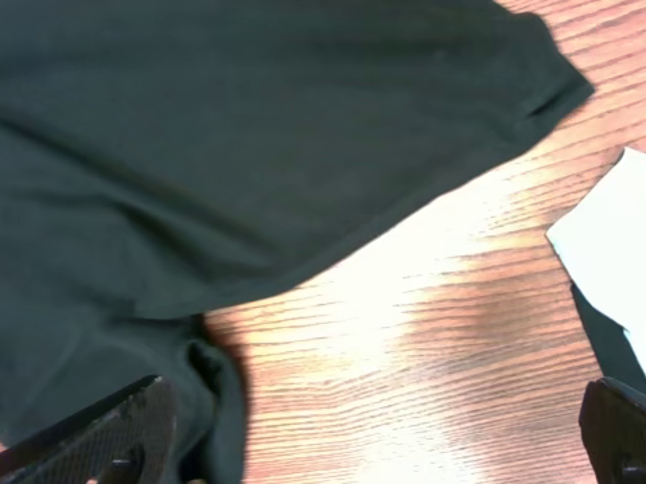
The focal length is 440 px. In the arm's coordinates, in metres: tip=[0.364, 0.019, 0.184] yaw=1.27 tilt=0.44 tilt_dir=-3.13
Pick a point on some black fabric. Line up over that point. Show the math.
Black fabric: at (610, 343)
Spot straight below the gripper: (421, 290)
Gap right in the picture ≈ 0.115 m
Gap up in the picture ≈ -0.029 m
Picture right, in the arm's axes = (cos(yaw), sin(yaw)) = (cos(1.27), sin(1.27)) = (0.296, 0.955)
Picture up, in the arm's axes = (-sin(yaw), cos(yaw)) = (-0.955, 0.296)
Move = gap right × picture right + gap up × picture up = 0.115 × (0.296, 0.955) + (-0.029) × (-0.955, 0.296) = (0.062, 0.101) m
New position = tip + move = (0.364, 0.019) + (0.062, 0.101) = (0.426, 0.120) m
Length of the move = √(0.062² + 0.101²) = 0.119 m
Lined up before moving (within 0.02 m)? 0.119 ≥ 0.02, so no
